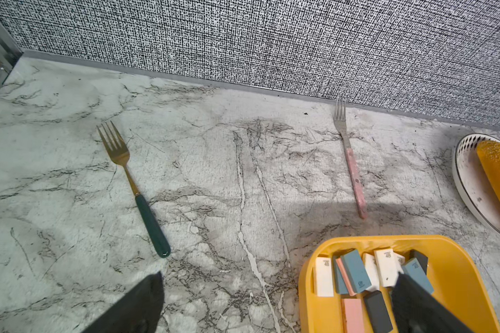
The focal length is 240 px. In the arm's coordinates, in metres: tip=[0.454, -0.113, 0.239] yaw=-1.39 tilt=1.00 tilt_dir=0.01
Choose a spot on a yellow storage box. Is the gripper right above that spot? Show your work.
Yellow storage box: pixel (306, 320)
Where the gripper would land: (226, 290)
Offset right in the image ≈ 0.082 m
Offset up in the image ≈ -0.027 m
Image right, in the arm's axes = (cos(yaw), sin(yaw)) = (cos(-1.39), sin(-1.39)) = (0.180, -0.984)
Image up, in the arm's axes = (-sin(yaw), cos(yaw)) = (0.984, 0.180)
Move = offset right × image right + offset up × image up = 0.082 × (0.180, -0.984) + (-0.027) × (0.984, 0.180) = (-0.012, -0.086) m
Target = tip + move = (0.454, -0.113) + (-0.012, -0.086) = (0.442, -0.199) m
Length of the move = √((-0.012)² + (-0.086)²) = 0.087 m
Lined up (within 0.02 m)? 0.087 ≥ 0.02, so no
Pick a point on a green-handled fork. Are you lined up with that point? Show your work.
Green-handled fork: pixel (136, 188)
Where the gripper would land: (226, 290)
Offset right in the image ≈ -0.127 m
Offset up in the image ≈ 0.109 m
Image right, in the arm's axes = (cos(yaw), sin(yaw)) = (cos(-1.39), sin(-1.39)) = (0.180, -0.984)
Image up, in the arm's axes = (-sin(yaw), cos(yaw)) = (0.984, 0.180)
Move = offset right × image right + offset up × image up = -0.127 × (0.180, -0.984) + 0.109 × (0.984, 0.180) = (0.084, 0.145) m
Target = tip + move = (0.454, -0.113) + (0.084, 0.145) = (0.538, 0.032) m
Length of the move = √(0.084² + 0.145²) = 0.168 m
Lined up (within 0.02 m)? 0.168 ≥ 0.02, so no
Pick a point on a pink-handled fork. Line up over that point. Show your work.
Pink-handled fork: pixel (353, 171)
Where the gripper would land: (226, 290)
Offset right in the image ≈ 0.196 m
Offset up in the image ≈ 0.163 m
Image right, in the arm's axes = (cos(yaw), sin(yaw)) = (cos(-1.39), sin(-1.39)) = (0.180, -0.984)
Image up, in the arm's axes = (-sin(yaw), cos(yaw)) = (0.984, 0.180)
Move = offset right × image right + offset up × image up = 0.196 × (0.180, -0.984) + 0.163 × (0.984, 0.180) = (0.196, -0.164) m
Target = tip + move = (0.454, -0.113) + (0.196, -0.164) = (0.650, -0.277) m
Length of the move = √(0.196² + (-0.164)²) = 0.256 m
Lined up already (within 0.02 m)? 0.256 ≥ 0.02, so no
